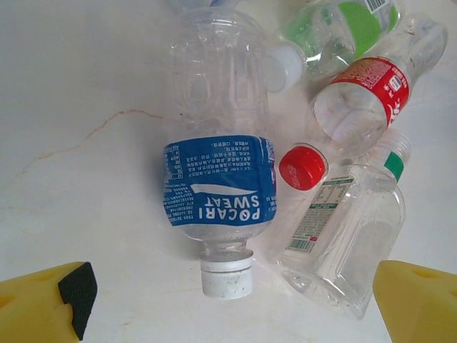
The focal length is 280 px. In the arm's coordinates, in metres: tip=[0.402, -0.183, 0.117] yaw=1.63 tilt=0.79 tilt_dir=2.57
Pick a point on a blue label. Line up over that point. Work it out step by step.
Blue label: pixel (221, 178)
Spot straight below the gripper: (155, 248)
Offset right in the image ≈ 0.016 m
Offset up in the image ≈ 0.039 m
Image right, in the arm's axes = (cos(yaw), sin(yaw)) = (cos(1.63), sin(1.63)) = (-0.059, 0.998)
Image up, in the arm's axes = (-sin(yaw), cos(yaw)) = (-0.998, -0.059)
Move = offset right × image right + offset up × image up = 0.016 × (-0.059, 0.998) + 0.039 × (-0.998, -0.059) = (-0.040, 0.014) m
Goal = tip + move = (0.402, -0.183) + (-0.040, 0.014) = (0.362, -0.169) m
Length of the move = √((-0.040)² + 0.014²) = 0.042 m
Lined up before the move (within 0.02 m)? 0.042 ≥ 0.02, so no
